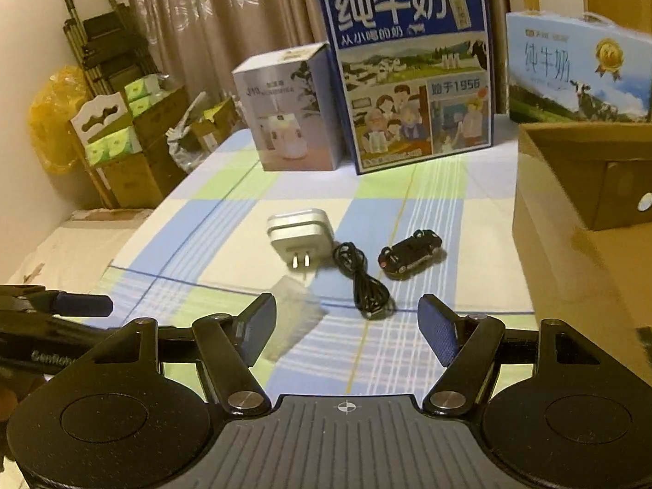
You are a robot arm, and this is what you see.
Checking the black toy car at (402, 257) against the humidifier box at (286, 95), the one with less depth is the black toy car.
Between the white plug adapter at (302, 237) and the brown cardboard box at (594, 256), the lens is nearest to the brown cardboard box.
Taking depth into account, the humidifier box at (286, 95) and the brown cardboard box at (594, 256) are 17.0 inches apart.
